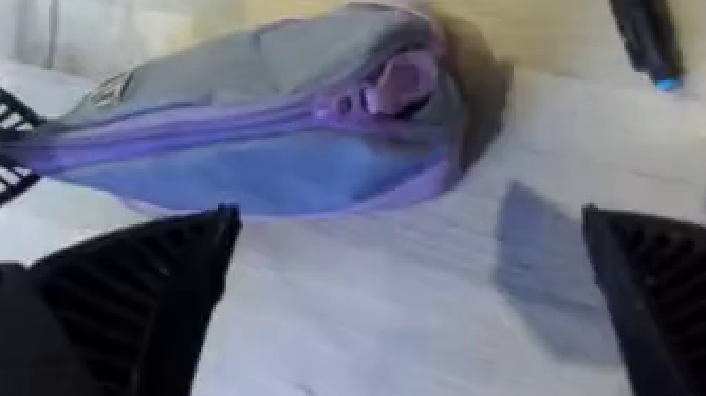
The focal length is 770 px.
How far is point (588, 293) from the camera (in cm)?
30.0
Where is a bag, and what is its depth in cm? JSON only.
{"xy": [294, 121], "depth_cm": 26.3}
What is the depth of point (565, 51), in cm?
30.7
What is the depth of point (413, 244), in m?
0.342
